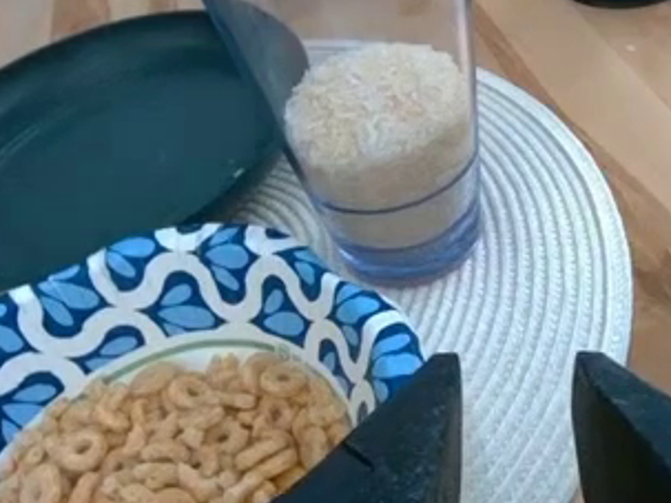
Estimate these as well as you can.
### Need depth of point (x=145, y=317) from the camera. Give it in centimeters.
27.5 centimetres

### The bowl at pixel (x=138, y=426) — depth? Give it in centimeters.
24.8 centimetres

### Report the point-to-point distance between point (x=492, y=355) and the bowl at pixel (x=138, y=426). Give it in centimeters.
11.9 centimetres

